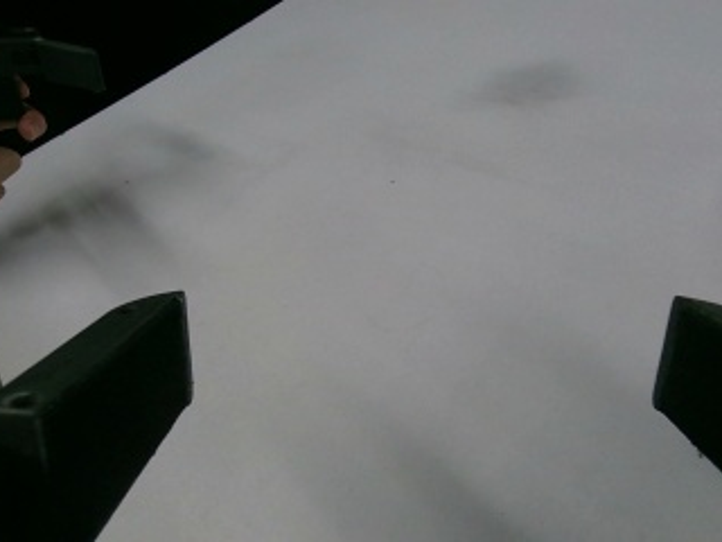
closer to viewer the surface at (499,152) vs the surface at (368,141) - the surface at (499,152)
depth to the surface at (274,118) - 39.4 cm
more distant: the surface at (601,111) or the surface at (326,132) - the surface at (326,132)
